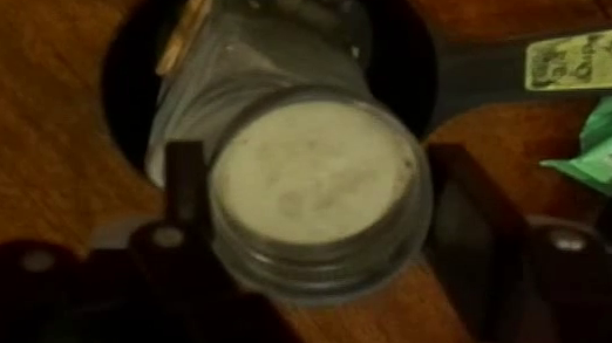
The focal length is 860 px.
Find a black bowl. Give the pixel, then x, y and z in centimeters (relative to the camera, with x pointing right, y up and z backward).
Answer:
(131, 74), at (-5.0, 2.8, -24.1)

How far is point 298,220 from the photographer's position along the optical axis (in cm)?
16.9

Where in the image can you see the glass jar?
[260,54]

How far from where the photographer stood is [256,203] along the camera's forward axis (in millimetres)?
169

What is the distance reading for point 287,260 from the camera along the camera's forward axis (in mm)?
169

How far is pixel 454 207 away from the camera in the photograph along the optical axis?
157 millimetres

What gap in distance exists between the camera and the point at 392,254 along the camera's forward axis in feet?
0.557

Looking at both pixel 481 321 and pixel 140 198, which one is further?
pixel 140 198

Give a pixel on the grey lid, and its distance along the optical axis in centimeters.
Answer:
(317, 176), 16.9 centimeters

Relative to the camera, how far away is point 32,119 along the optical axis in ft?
0.911

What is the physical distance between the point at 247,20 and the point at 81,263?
4.14 inches

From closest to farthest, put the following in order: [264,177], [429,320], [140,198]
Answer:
[264,177]
[140,198]
[429,320]

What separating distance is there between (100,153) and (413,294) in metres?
0.122

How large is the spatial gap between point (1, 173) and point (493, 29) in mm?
168

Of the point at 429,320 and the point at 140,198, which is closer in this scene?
the point at 140,198

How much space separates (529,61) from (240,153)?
0.107 metres

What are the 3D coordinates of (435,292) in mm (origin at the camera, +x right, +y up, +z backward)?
(44, -42, -321)

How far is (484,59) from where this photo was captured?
0.242 meters

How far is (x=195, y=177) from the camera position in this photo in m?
0.148

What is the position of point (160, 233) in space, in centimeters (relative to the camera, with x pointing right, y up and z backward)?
(-2.1, -0.9, -12.6)
